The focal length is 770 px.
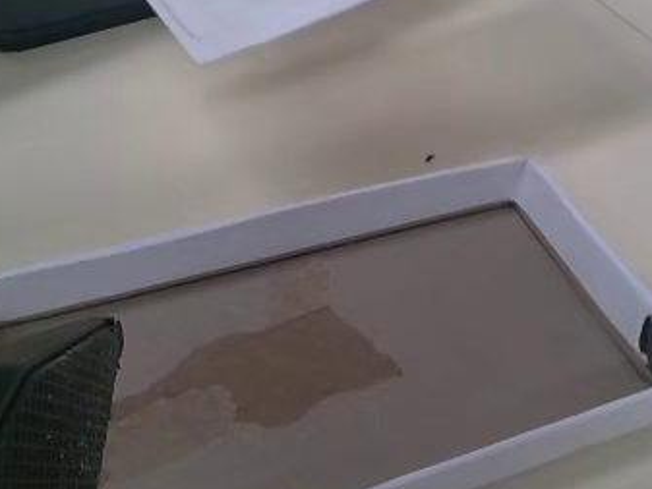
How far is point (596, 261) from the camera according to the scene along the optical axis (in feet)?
0.75

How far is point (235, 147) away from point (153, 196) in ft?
0.12

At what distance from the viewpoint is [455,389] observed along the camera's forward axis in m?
0.20

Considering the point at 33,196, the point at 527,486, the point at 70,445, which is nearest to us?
the point at 70,445

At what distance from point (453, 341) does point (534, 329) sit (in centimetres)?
2.5

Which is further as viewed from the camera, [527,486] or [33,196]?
[33,196]

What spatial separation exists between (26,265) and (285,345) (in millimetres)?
82

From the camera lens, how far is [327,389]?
20.0 cm

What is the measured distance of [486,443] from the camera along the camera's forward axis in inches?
7.43

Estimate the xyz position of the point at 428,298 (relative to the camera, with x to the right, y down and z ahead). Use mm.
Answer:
(30, 16, 225)

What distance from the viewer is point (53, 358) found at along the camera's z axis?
79 mm

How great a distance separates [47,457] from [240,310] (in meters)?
0.14

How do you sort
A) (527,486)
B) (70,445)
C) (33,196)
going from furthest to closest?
(33,196) > (527,486) > (70,445)

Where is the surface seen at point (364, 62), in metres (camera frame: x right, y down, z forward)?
(0.015, -0.071, 0.303)

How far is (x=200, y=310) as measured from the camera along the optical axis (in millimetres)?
219

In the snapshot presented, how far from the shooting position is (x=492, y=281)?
232 millimetres

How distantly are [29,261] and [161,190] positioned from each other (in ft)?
0.15

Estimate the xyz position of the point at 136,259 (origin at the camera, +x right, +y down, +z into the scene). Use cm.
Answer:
(-5.5, 0.5, 22.0)

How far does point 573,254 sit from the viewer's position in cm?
23.7

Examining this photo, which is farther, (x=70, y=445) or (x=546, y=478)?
(x=546, y=478)

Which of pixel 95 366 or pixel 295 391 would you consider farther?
pixel 295 391

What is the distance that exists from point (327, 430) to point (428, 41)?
18.5 cm

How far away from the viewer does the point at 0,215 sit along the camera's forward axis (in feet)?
0.79
